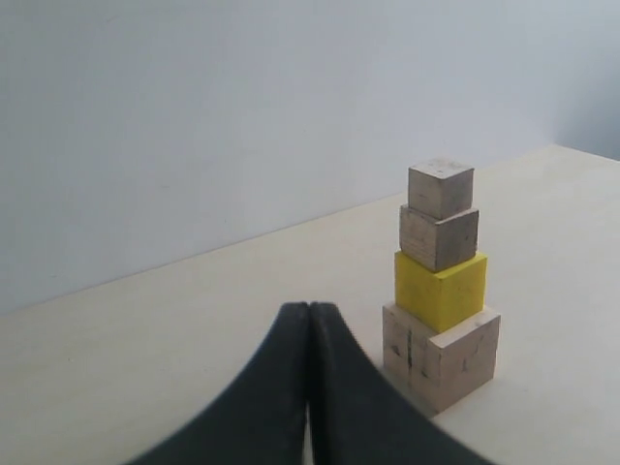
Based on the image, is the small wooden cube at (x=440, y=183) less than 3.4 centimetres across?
no
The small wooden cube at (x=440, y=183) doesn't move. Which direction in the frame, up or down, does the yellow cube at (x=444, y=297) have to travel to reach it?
up
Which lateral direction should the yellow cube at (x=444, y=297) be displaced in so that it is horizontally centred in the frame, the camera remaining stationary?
left
